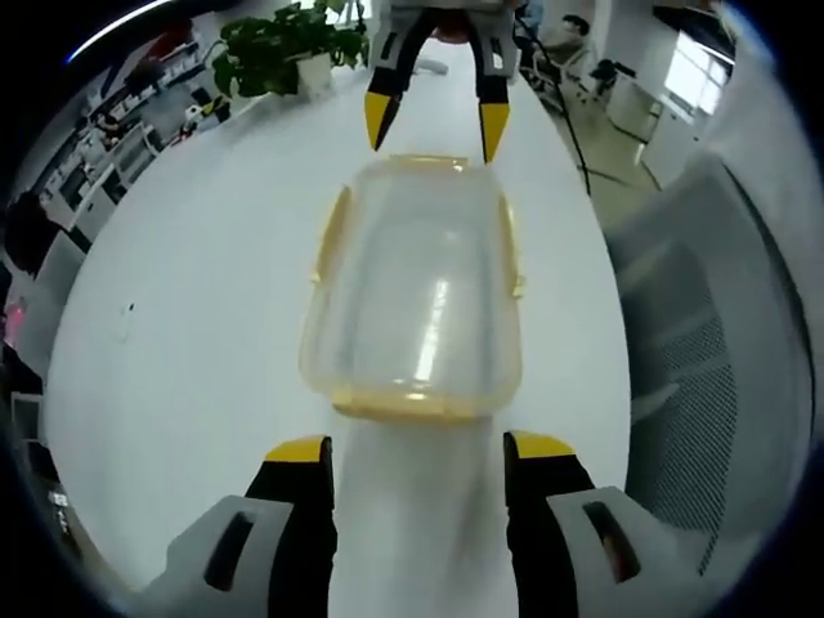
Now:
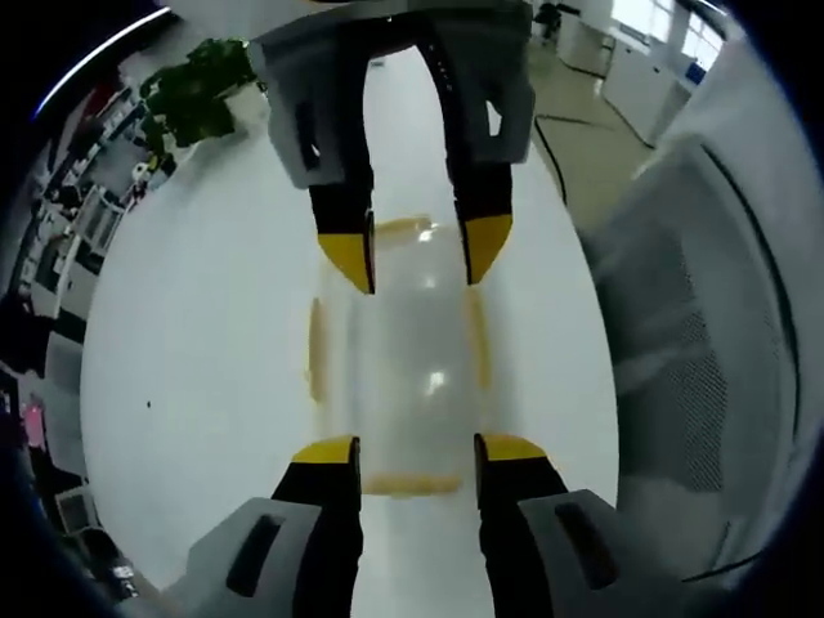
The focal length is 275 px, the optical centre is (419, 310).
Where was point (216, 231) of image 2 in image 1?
[257, 167]
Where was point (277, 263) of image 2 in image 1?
[309, 199]
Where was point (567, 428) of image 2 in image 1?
[577, 417]
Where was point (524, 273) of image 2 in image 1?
[550, 255]
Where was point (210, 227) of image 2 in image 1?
[251, 164]
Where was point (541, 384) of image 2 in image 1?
[555, 361]
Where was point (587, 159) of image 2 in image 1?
[617, 216]
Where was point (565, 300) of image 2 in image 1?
[587, 289]
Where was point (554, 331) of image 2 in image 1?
[573, 313]
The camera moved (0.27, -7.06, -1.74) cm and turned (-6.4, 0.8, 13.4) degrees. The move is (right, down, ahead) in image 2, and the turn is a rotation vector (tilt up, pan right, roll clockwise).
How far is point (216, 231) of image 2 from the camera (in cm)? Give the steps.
In image 1: (257, 167)
Lens distortion: too large to triangulate
Estimated depth ~ 31.8 cm
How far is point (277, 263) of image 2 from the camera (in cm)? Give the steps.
In image 1: (309, 199)
Lens distortion: too large to triangulate
Estimated depth ~ 28.1 cm
